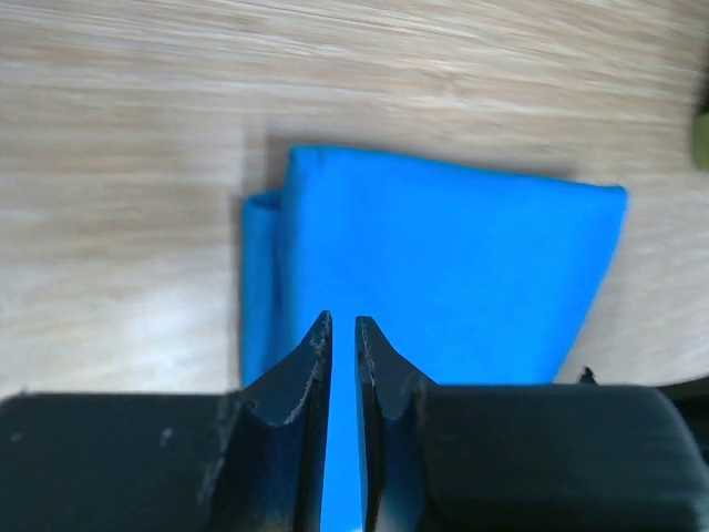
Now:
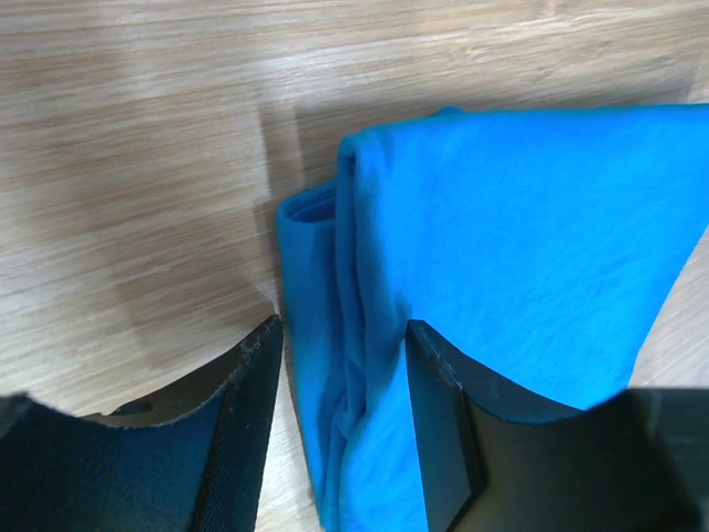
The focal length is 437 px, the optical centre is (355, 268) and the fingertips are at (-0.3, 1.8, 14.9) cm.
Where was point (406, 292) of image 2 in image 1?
[323, 269]
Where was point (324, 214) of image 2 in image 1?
[275, 204]
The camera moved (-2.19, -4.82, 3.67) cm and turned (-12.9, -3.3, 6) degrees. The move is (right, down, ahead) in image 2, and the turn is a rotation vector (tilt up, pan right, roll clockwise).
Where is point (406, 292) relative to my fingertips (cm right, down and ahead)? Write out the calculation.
Same point in image 1: (323, 269)
Lens distortion: small
With the camera's turn undone = (323, 269) rotated by (12.9, 3.3, -6) degrees = (343, 171)
Parallax in y = 171 − 292 = -121 px
Pixels from centre = 171 − 268 = -97 px
Depth = (focal length × move down − pixels from centre × move ahead) ÷ parallax = (437 × (-4.82) − (-97) × 3.67) ÷ (-121) = (-2106.34 − (-355.99)) ÷ (-121) = -1750.35 ÷ (-121) = 14.5 cm
Right of the camera = (x − centre x) × depth ÷ focal length = (406 − 355) × 14.5 ÷ 437 = 1.7 cm
Down from the camera = (y − centre y) × depth ÷ focal length = (292 − 268) × 14.5 ÷ 437 = 0.8 cm
Offset = (right, down, depth) − fingertips = (1.7, 0.8, 14.5) − (-0.3, 1.8, 14.9) = (2.0, -1.0, -0.4) cm
Between the fingers? maybe
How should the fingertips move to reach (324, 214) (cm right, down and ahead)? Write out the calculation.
Same point in image 1: (275, 204)
Lens distortion: small
With the camera's turn undone = (275, 204) rotated by (12.9, 3.3, -6) degrees = (285, 108)
Parallax in y = 108 − 214 = -106 px
Pixels from centre = 108 − 268 = -160 px
Depth = (focal length × move down − pixels from centre × move ahead) ÷ parallax = (437 × (-4.82) − (-160) × 3.67) ÷ (-106) = (-2106.34 − (-587.2)) ÷ (-106) = -1519.14 ÷ (-106) = 14.3 cm
Right of the camera = (x − centre x) × depth ÷ focal length = (324 − 355) × 14.3 ÷ 437 = -1.0 cm
Down from the camera = (y − centre y) × depth ÷ focal length = (214 − 268) × 14.3 ÷ 437 = -1.8 cm
Offset = (right, down, depth) − fingertips = (-1.0, -1.8, 14.3) − (-0.3, 1.8, 14.9) = (-0.7, -3.6, -0.6) cm
Between the fingers? no
